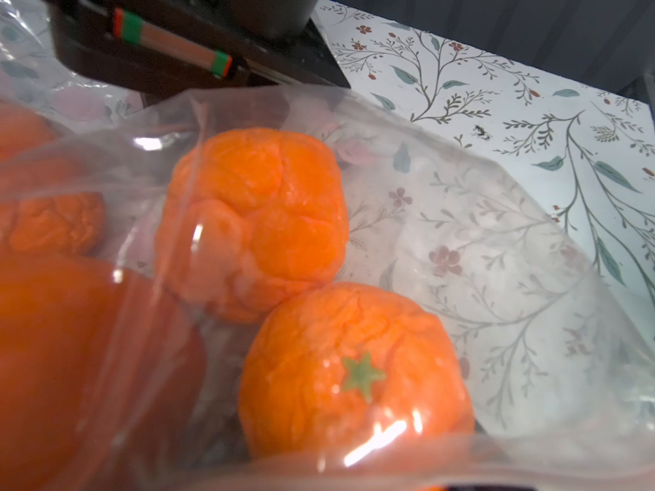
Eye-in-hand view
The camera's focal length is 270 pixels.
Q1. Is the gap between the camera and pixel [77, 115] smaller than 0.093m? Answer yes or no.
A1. no

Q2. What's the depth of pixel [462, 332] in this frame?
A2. 12.5cm

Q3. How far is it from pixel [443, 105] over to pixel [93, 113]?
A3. 25.0cm

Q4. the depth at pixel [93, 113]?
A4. 19.4cm

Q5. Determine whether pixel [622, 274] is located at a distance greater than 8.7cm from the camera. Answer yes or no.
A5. yes

